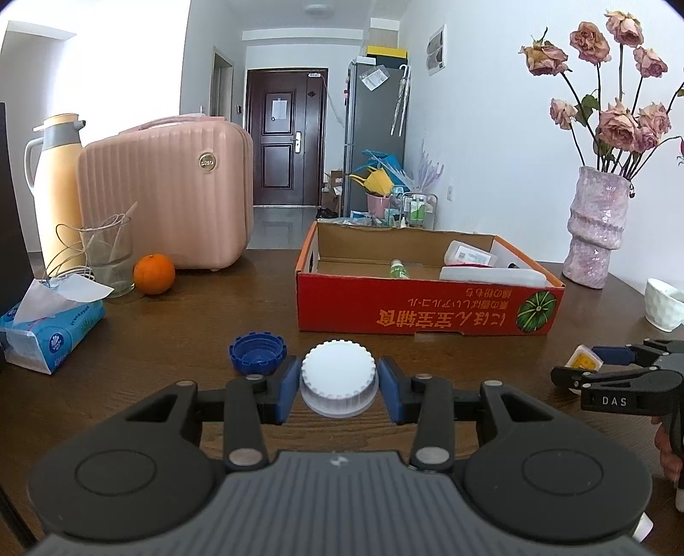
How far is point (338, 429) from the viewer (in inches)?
8.83

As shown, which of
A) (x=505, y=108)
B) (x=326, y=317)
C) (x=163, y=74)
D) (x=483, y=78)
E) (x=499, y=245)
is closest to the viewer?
(x=326, y=317)

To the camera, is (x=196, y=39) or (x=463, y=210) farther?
(x=196, y=39)

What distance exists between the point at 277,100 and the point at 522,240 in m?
4.086

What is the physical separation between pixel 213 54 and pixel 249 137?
3155 millimetres

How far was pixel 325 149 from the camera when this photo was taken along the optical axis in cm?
429.3

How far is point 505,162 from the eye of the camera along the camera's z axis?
1161mm

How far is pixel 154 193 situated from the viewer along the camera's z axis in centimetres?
40.1

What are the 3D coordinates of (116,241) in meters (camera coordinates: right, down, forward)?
(-0.330, -0.064, 0.385)

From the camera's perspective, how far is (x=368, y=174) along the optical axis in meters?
2.663

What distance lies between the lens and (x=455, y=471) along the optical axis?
56mm

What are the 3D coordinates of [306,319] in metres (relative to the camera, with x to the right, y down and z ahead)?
(-0.036, 0.036, 0.337)

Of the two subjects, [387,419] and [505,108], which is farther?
[505,108]

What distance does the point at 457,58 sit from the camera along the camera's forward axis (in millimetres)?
1467

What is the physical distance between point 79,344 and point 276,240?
296.0cm

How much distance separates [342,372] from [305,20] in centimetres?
444.0

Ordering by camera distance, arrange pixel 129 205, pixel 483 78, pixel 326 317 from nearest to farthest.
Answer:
pixel 326 317 < pixel 129 205 < pixel 483 78

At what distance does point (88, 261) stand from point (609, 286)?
98.2 centimetres

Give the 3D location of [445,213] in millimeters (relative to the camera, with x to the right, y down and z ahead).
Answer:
(644, -438, 1855)

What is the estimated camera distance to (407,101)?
8.372ft

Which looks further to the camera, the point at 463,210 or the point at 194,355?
the point at 463,210

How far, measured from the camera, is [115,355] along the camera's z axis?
27.3 cm

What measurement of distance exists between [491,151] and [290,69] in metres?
3.723
